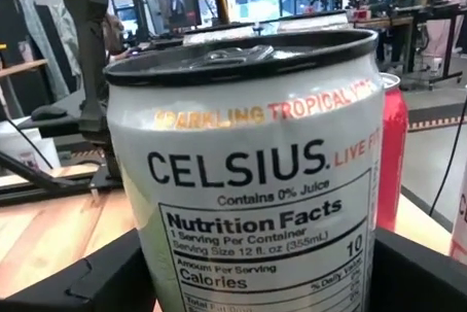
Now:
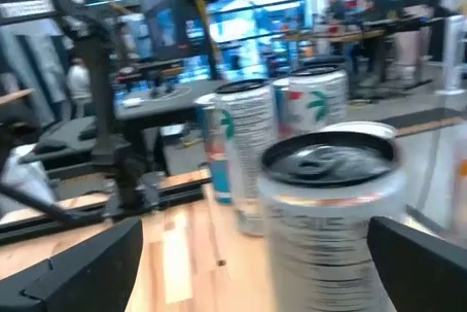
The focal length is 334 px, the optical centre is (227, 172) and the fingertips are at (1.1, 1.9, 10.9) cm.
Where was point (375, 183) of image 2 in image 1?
[313, 77]
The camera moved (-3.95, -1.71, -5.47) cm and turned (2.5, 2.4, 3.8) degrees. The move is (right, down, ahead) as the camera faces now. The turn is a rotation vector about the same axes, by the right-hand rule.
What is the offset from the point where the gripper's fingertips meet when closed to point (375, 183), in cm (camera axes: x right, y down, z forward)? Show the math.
Match in image 1: (313, 77)
Lens distortion: small
Without the rotation = (313, 77) rotated by (-2.5, -2.4, -3.8) degrees = (291, 88)
Parallax in y = 88 − 183 = -95 px
Pixels from centre = 88 − 172 = -84 px
Depth = (focal length × move down − pixels from centre × move ahead) / parallax = (334 × (-1.71) − (-84) × (-5.47)) / (-95) = (-571.14 − 459.48) / (-95) = -1030.62 / (-95) = 10.8 cm
Right of the camera = (x − centre x) × depth / focal length = (375 − 227) × 10.8 / 334 = 4.8 cm
Down from the camera = (y − centre y) × depth / focal length = (183 − 172) × 10.8 / 334 = 0.4 cm
From the fingertips = (right, down, depth) − fingertips = (4.8, 0.4, 10.8) − (1.1, 1.9, 10.9) = (3.7, -1.5, -0.1) cm
Between the fingers? maybe
